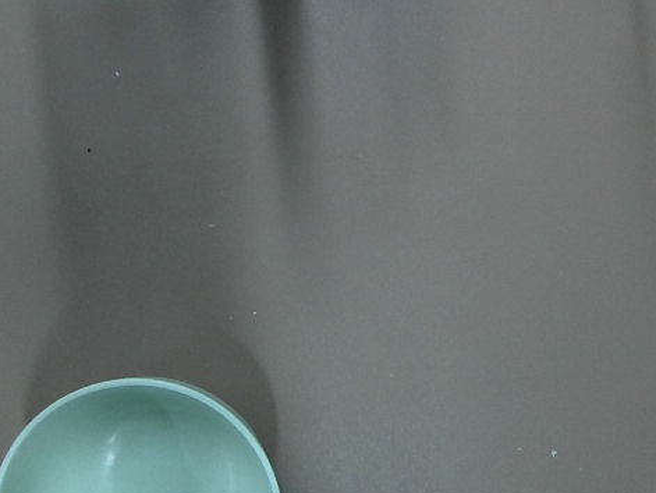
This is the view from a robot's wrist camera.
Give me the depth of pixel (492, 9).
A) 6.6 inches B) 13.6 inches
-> B
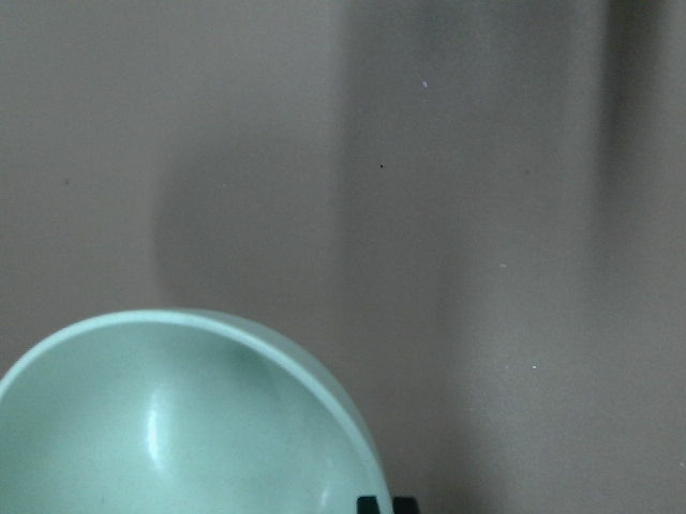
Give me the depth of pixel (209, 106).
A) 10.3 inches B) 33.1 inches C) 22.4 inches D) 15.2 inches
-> A
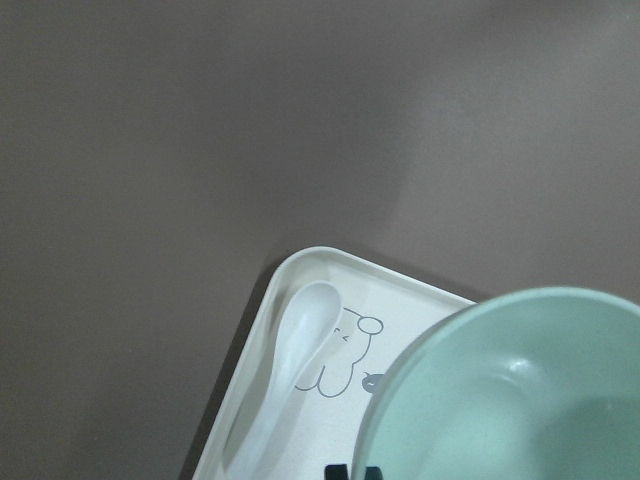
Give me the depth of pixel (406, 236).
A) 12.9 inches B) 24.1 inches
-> A
